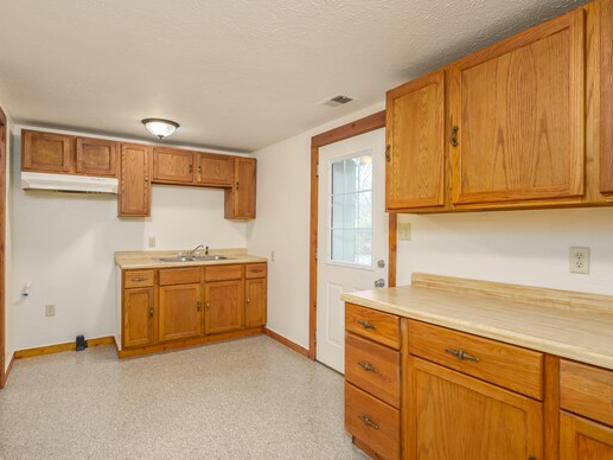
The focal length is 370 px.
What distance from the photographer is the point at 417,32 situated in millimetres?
1848

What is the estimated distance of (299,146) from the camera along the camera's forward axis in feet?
12.6

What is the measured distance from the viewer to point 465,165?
1.83 meters

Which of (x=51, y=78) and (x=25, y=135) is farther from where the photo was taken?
(x=25, y=135)

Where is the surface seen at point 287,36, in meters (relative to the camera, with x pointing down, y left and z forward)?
(-0.99, 0.10, 1.90)

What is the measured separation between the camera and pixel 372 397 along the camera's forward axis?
76.4 inches

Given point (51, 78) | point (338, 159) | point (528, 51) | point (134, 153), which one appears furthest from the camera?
point (134, 153)

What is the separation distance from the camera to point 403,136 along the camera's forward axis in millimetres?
2156

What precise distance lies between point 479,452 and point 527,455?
0.63ft

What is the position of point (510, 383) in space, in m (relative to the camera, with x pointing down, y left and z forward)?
(0.58, -0.76, 1.35)

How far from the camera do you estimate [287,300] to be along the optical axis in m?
3.98

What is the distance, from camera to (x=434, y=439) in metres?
1.61

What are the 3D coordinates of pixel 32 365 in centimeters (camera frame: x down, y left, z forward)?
(124, 249, 337)

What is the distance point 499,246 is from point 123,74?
2.51m

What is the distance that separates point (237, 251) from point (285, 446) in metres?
2.96

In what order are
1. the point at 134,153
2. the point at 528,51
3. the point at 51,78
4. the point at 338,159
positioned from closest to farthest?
1. the point at 528,51
2. the point at 51,78
3. the point at 338,159
4. the point at 134,153

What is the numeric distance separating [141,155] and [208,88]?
169cm

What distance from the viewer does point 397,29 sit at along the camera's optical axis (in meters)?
1.82

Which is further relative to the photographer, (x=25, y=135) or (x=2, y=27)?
(x=25, y=135)

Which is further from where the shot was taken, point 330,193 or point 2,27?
point 330,193

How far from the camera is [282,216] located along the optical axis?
4.08m

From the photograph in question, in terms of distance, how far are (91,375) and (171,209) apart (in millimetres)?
1925

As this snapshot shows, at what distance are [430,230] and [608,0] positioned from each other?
4.56 feet
